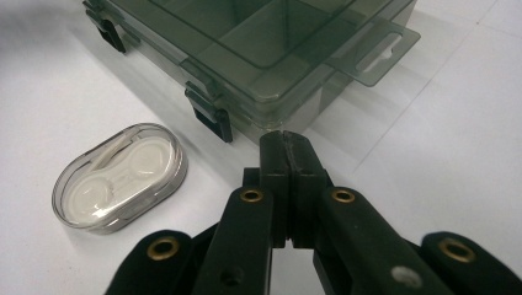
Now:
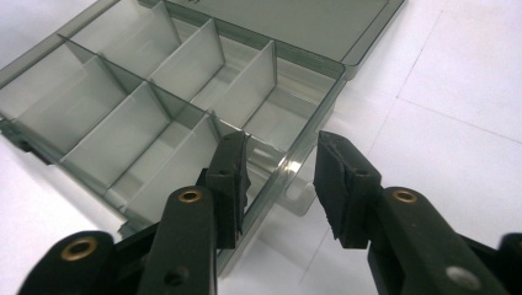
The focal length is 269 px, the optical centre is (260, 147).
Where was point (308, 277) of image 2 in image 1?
[363, 167]
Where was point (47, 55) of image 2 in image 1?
out of view
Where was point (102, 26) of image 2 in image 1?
out of view
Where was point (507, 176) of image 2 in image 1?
out of view
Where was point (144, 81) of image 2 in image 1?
out of view
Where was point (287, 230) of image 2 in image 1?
[345, 126]
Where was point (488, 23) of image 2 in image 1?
out of view
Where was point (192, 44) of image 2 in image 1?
out of view
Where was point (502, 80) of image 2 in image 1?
out of view
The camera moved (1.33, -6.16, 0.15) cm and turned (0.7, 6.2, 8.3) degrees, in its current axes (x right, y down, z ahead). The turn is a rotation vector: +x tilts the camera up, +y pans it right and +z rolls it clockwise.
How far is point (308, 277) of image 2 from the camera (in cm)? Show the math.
In image 1: (363, 167)
Lens distortion: small
Corrected for the turn = (363, 167) rotated by (-0.7, -6.2, -8.3) degrees = (333, 157)
Parallax in y = 157 − 277 = -120 px
Pixels from centre = 157 − 147 = 10 px
Depth = (focal length × move down − pixels from centre × move ahead) ÷ parallax = (269 × (-6.16) − 10 × 0.15) ÷ (-120) = (-1657.04 − 1.5) ÷ (-120) = -1658.54 ÷ (-120) = 13.8 cm
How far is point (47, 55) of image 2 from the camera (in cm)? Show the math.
In image 1: out of view, so can't triangulate
Estimated depth ≈ 19.1 cm
